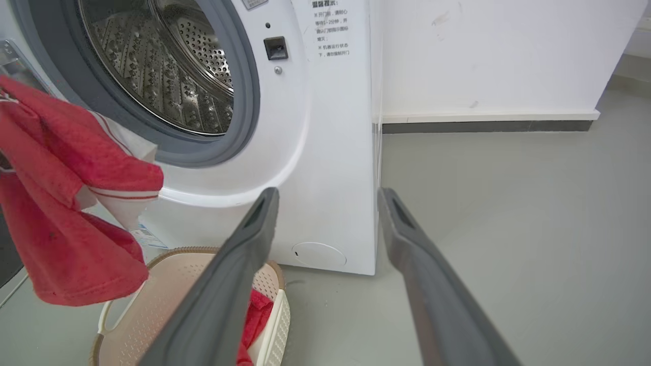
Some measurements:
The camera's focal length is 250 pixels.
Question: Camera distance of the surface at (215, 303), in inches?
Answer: Looks like 2.4 inches.

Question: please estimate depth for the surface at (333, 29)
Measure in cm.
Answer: 22.4 centimetres.

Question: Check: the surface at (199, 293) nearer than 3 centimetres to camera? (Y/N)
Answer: N

